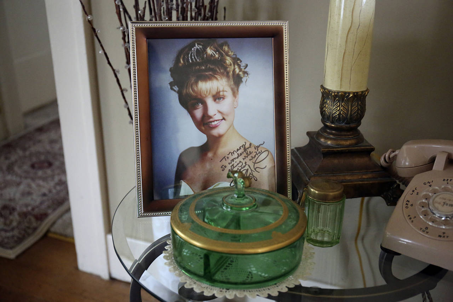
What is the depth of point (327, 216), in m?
0.650
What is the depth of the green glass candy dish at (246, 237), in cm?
52.5
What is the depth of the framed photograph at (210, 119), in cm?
70.8
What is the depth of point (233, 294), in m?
0.543
